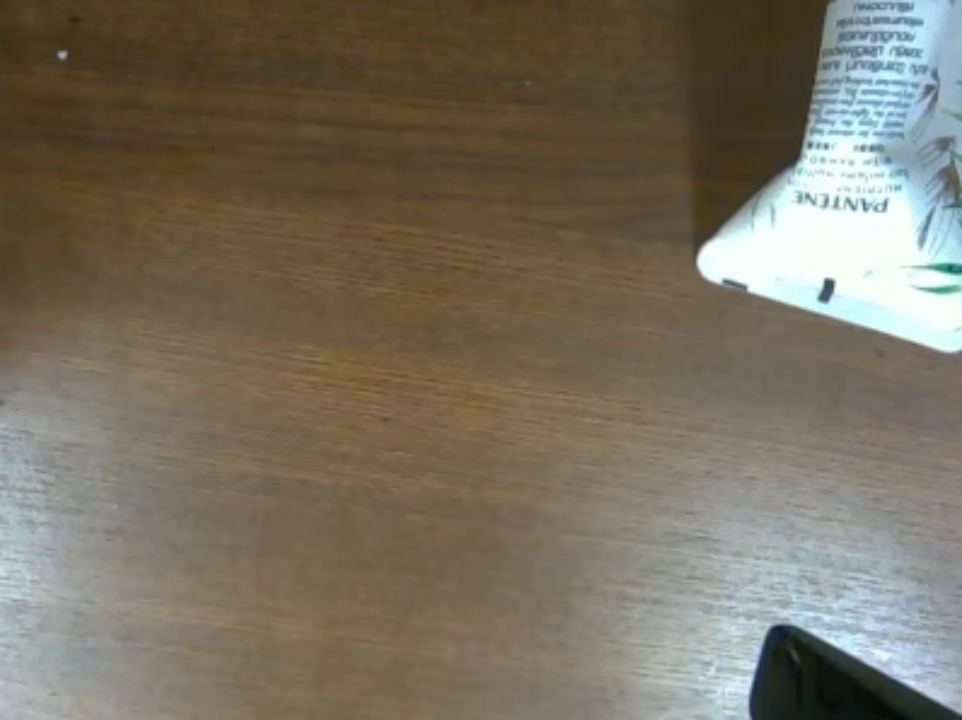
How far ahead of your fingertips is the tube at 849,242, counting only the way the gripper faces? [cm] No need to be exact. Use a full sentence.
The approach-axis offset between the TCP and the tube at 849,242 is 13 cm.
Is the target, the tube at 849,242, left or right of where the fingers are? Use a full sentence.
For alignment with the tube at 849,242, the direction of travel is right.
